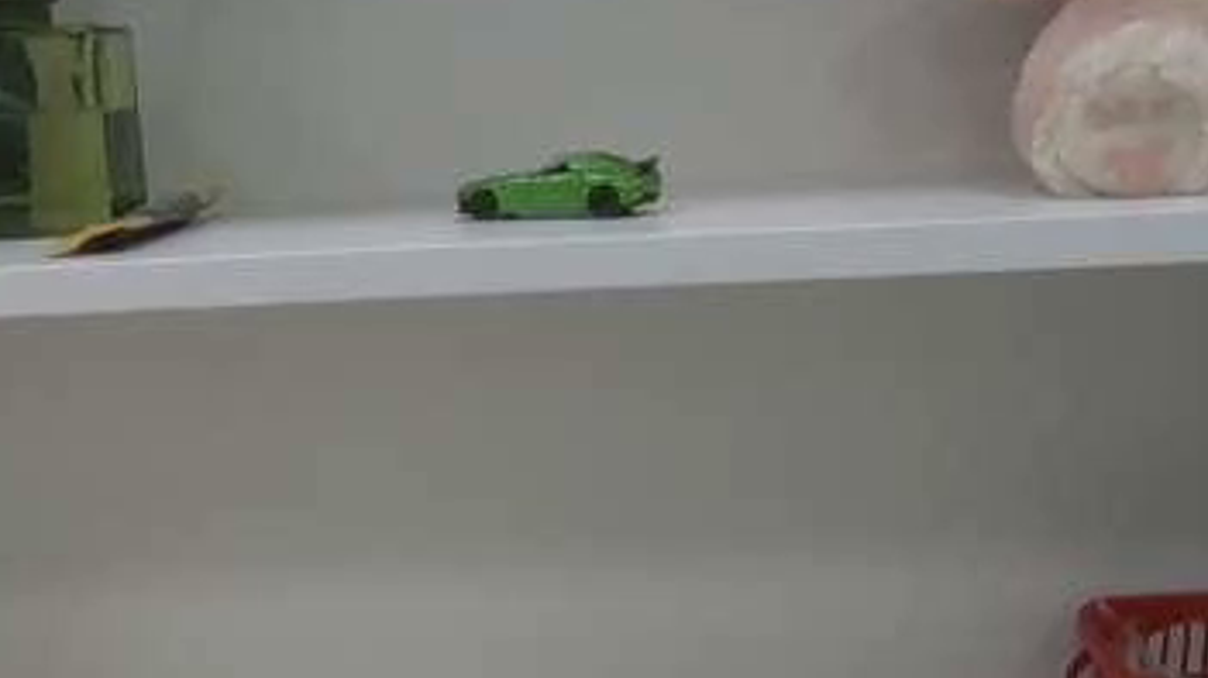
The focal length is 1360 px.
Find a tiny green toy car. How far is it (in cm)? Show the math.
Position in the image: (593, 184)
Edges: (458, 193), (657, 180)
Span in pixels = √((657 − 458)² + (193 − 180)²) = 199 px
Real span ≈ 7.9 cm
Distance = focal length × real span / span in pixels = 1360 × 7.9 / 199 = 54.0 cm
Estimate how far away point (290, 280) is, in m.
0.48
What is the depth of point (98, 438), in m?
0.75
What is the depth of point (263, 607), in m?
0.77
